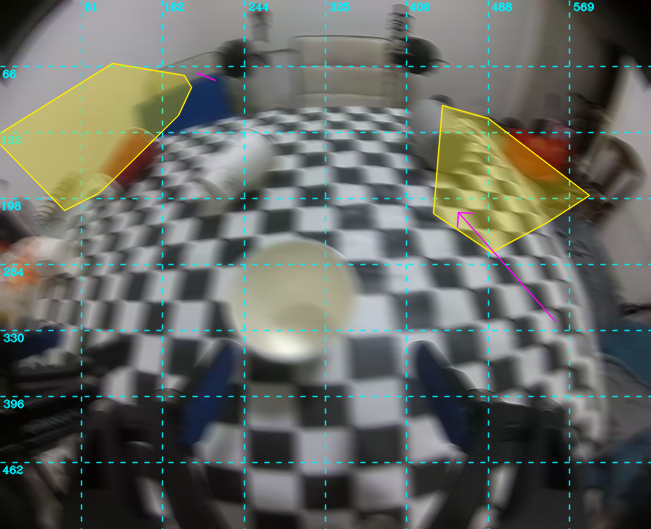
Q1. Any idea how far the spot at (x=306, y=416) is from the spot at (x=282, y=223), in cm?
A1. 20

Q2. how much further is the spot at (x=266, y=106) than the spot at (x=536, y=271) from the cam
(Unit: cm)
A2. 144

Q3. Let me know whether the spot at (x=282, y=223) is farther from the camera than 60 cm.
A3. no

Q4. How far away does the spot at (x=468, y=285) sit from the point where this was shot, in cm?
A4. 23

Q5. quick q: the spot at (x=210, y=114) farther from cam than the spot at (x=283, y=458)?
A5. yes

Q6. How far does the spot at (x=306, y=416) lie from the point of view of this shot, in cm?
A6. 18

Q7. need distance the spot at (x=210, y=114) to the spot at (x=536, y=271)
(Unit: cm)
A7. 127

